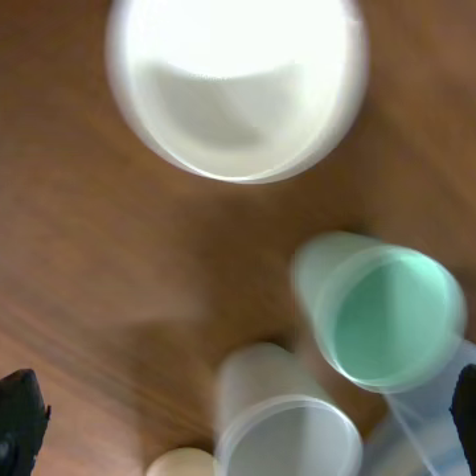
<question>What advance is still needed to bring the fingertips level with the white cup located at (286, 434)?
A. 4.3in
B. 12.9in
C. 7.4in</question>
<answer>A.</answer>
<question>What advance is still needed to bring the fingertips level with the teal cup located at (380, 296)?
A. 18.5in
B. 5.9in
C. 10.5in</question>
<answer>B.</answer>
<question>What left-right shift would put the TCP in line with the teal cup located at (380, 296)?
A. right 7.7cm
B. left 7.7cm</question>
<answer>A.</answer>
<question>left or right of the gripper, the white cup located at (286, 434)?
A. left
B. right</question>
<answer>B.</answer>
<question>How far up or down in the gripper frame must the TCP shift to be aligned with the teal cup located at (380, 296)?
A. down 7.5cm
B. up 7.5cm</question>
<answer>A.</answer>
